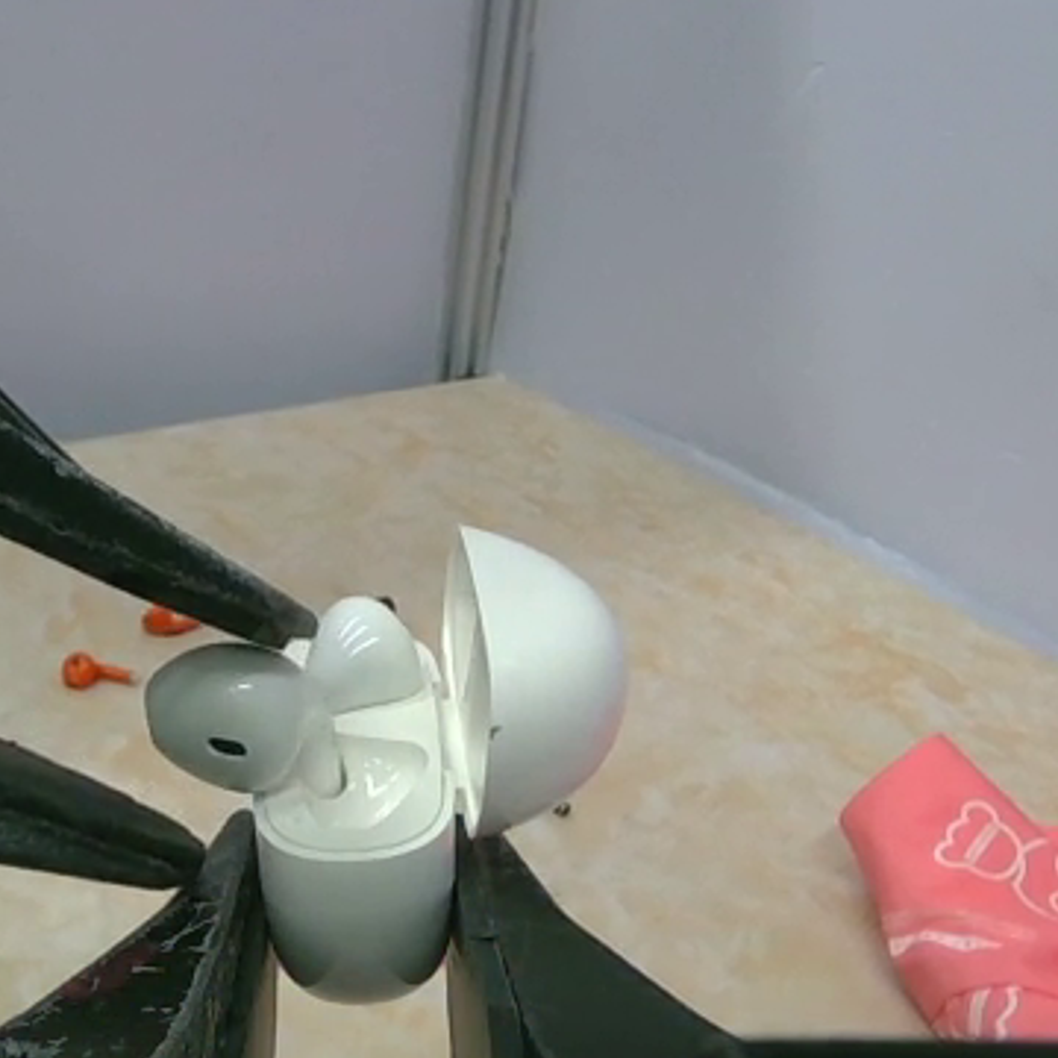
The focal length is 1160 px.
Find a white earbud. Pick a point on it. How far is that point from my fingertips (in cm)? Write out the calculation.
Where the fingertips would meet: at (382, 839), depth ≈ 14.9 cm
White earbud: at (239, 715), depth ≈ 11.2 cm
Ahead = object depth − fingertip depth = 11.2 − 14.9 = -3.7 cm
Right of the fingertips ≈ -1.3 cm
Down from the fingertips ≈ -1.7 cm
Straight-line distance = √(ahead² + right² + down²) = √((-3.7)² + (-1.3)² + (-1.7)²) = 4.3 cm
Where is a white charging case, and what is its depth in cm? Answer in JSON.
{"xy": [492, 730], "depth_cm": 10.6}
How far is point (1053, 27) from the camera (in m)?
0.55
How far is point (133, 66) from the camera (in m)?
0.71
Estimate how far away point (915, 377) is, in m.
0.67
